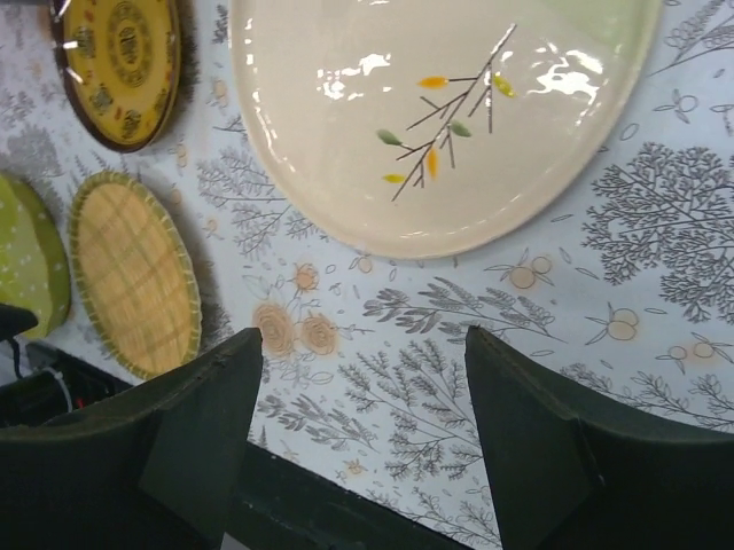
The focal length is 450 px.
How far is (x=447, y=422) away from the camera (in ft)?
0.847

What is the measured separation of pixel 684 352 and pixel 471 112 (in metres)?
0.136

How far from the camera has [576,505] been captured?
2.76 inches

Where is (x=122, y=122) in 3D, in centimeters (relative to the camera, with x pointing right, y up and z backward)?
(-18.8, 12.1, -34.2)

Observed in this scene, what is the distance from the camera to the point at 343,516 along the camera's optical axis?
12.99 inches

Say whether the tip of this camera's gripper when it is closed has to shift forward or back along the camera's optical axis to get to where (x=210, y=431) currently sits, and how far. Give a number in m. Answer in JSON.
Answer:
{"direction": "back", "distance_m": 0.048}

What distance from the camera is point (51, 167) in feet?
1.424

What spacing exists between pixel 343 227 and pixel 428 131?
0.069 m

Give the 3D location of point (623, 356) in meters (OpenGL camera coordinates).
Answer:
(0.114, -0.034, -0.198)

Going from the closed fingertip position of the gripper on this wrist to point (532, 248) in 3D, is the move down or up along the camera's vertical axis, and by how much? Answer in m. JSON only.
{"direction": "up", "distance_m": 0.034}

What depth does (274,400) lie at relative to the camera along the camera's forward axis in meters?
0.337

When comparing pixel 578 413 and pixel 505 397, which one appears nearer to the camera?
pixel 578 413

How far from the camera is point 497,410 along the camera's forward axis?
112mm

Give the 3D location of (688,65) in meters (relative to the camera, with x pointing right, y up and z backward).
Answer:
(0.116, 0.078, -0.161)

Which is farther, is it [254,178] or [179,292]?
[179,292]

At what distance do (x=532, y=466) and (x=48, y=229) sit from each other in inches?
19.96

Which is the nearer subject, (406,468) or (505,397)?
(505,397)

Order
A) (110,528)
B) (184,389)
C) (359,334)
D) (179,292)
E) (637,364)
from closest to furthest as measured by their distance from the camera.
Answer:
(110,528) < (184,389) < (637,364) < (359,334) < (179,292)

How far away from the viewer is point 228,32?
25.8 centimetres

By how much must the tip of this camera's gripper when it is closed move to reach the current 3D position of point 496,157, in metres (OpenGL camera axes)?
(0.058, 0.074, -0.050)

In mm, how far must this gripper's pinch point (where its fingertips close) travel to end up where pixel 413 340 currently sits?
112

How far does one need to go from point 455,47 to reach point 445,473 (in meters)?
0.230

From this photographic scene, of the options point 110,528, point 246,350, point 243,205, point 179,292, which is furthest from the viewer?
point 179,292

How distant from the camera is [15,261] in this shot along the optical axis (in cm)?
51.7

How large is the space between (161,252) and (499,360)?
310 millimetres

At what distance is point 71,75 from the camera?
0.351m

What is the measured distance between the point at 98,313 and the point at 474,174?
375 millimetres
